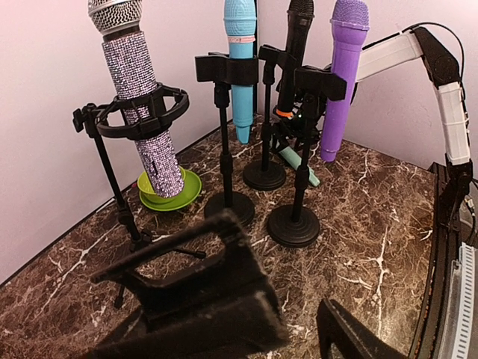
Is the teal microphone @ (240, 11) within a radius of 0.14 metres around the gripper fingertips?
No

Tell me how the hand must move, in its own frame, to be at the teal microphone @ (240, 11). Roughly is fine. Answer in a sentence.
Move 0.01 metres right, 0.17 metres up and 0.28 metres forward.

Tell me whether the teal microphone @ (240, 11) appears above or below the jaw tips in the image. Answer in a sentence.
The teal microphone @ (240, 11) appears above the jaw tips in the image.

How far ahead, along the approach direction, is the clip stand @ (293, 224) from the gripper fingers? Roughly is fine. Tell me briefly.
0.36 metres forward.

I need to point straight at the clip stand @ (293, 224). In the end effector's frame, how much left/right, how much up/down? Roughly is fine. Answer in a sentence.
To center the clip stand @ (293, 224) on the tool axis, the gripper moves 0.11 metres right and 0.19 metres down.

